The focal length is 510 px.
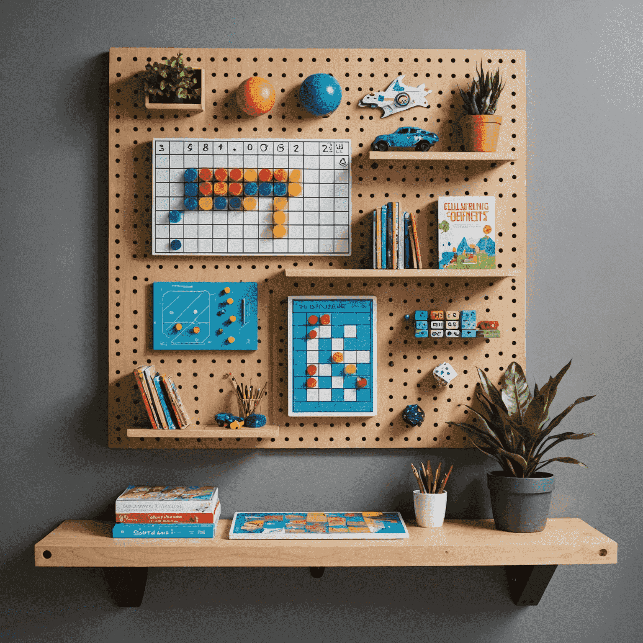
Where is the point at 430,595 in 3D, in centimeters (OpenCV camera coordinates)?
(37, 93, 175)

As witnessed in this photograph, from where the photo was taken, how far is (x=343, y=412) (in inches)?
67.5

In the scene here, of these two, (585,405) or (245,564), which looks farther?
(585,405)

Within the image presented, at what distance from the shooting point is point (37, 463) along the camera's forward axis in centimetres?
174

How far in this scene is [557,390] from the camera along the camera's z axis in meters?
1.79

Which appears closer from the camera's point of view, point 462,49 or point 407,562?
point 407,562

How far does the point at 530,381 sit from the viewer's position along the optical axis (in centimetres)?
177

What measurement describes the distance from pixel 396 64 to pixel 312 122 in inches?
13.4

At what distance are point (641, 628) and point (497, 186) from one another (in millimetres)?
1594

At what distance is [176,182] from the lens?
172 centimetres

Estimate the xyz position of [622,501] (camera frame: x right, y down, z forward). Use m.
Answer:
(1.04, 0.62, 1.78)

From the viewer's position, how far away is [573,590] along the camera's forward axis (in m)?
1.76

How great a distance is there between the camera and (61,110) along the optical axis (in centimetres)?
174

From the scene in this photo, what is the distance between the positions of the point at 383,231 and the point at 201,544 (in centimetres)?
109

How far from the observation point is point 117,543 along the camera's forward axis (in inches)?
59.6

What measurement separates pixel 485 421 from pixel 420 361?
0.95 feet

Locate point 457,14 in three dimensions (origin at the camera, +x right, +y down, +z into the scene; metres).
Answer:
(0.47, -1.05, 1.76)

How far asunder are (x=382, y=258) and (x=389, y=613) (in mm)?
1200

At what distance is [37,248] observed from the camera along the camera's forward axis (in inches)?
68.9

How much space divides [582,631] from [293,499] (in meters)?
1.09

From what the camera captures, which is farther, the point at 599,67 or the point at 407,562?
the point at 599,67
